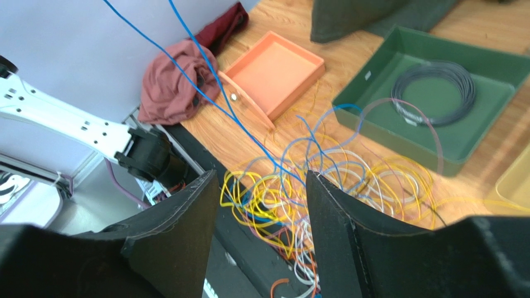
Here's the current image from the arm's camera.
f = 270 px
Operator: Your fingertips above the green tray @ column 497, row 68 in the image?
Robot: no
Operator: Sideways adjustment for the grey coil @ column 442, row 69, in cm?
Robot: right: 30.1
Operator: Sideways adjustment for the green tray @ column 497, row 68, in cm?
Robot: right: 34.8
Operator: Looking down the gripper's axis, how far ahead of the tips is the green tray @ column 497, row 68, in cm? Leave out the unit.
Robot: 25.7
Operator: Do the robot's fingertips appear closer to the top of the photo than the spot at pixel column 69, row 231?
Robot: yes
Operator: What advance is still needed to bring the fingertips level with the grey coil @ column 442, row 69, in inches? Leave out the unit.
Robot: 11.8
